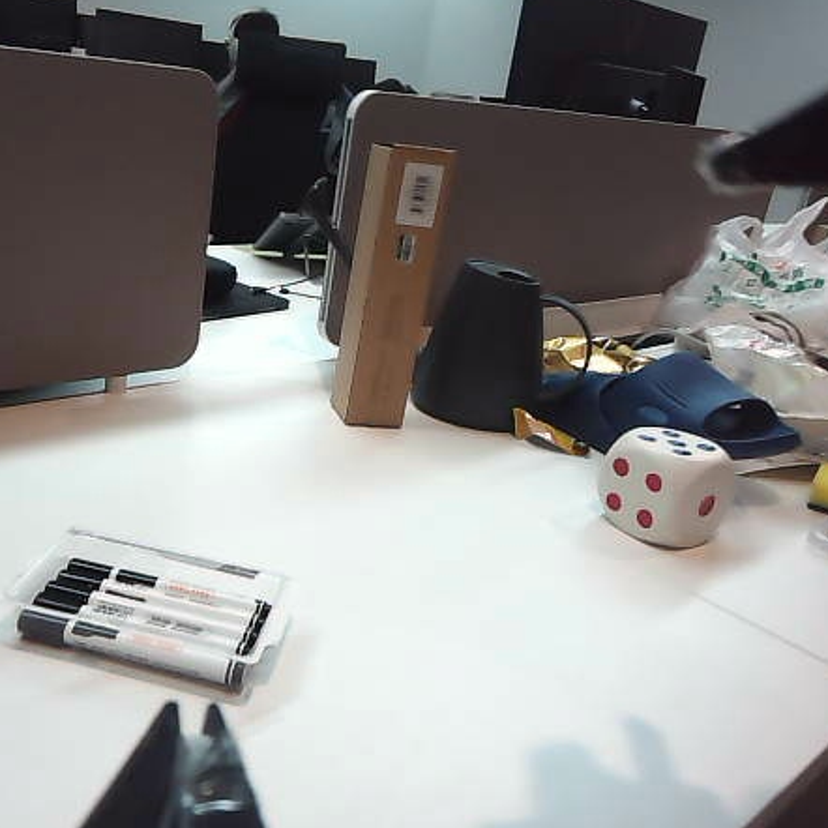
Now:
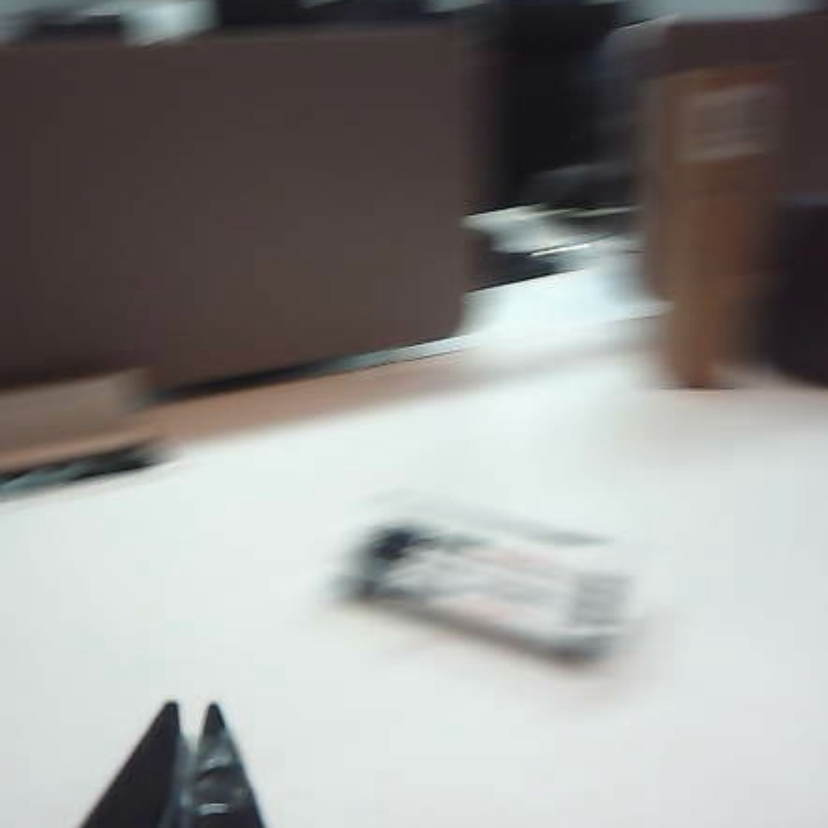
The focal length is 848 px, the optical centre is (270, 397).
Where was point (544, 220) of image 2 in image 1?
[267, 258]
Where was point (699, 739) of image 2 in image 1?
[323, 757]
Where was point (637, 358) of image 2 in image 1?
[327, 397]
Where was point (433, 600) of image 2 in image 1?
[100, 637]
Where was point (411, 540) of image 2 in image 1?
[81, 578]
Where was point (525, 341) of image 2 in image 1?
[232, 376]
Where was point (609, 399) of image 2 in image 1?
[297, 435]
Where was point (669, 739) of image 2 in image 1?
[297, 759]
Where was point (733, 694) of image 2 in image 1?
[358, 712]
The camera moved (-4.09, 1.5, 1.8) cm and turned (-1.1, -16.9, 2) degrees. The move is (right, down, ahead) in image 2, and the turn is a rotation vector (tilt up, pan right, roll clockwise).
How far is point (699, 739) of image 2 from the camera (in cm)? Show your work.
Match in image 1: (323, 757)
Lens distortion: small
Without the rotation = (323, 757) rotated by (1.1, 16.9, -2) degrees = (599, 755)
Parallax in x = 599 − 699 = -100 px
Pixels from centre = 599 − 270 = 329 px
Depth = (focal length × move right − pixels from centre × move ahead) ÷ parallax = (848 × (-4.09) − 329 × 1.8) ÷ (-100) = (-3468.32 − 592.2) ÷ (-100) = -4060.52 ÷ (-100) = 40.6 cm
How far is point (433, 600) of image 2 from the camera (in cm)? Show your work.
Match in image 1: (100, 637)
Lens distortion: small
Without the rotation = (100, 637) rotated by (1.1, 16.9, -2) degrees = (361, 618)
Parallax in x = 361 − 433 = -72 px
Pixels from centre = 361 − 270 = 91 px
Depth = (focal length × move right − pixels from centre × move ahead) ÷ parallax = (848 × (-4.09) − 91 × 1.8) ÷ (-72) = (-3468.32 − 163.8) ÷ (-72) = -3632.12 ÷ (-72) = 50.4 cm
